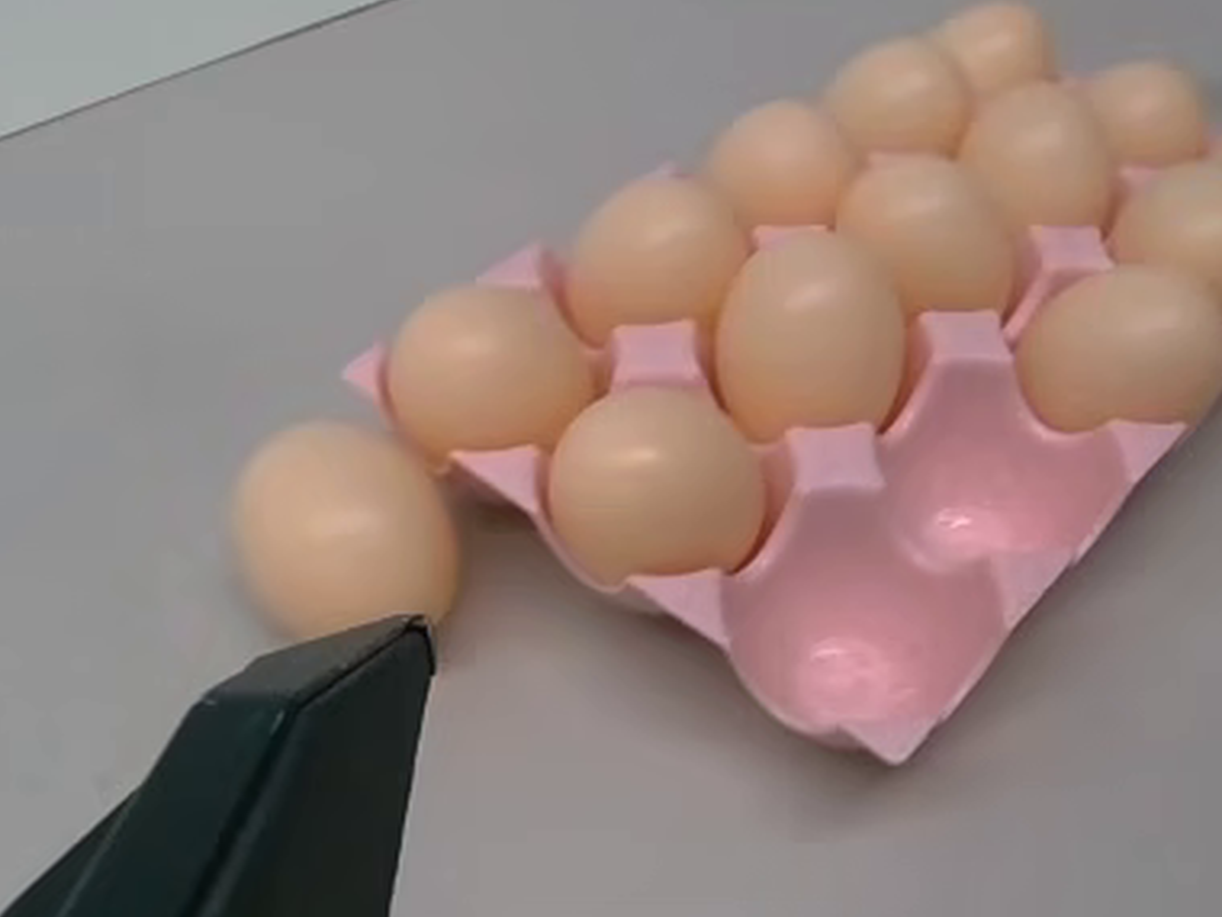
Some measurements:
measured depth of the egg at pixel x=657, y=490: 9 inches
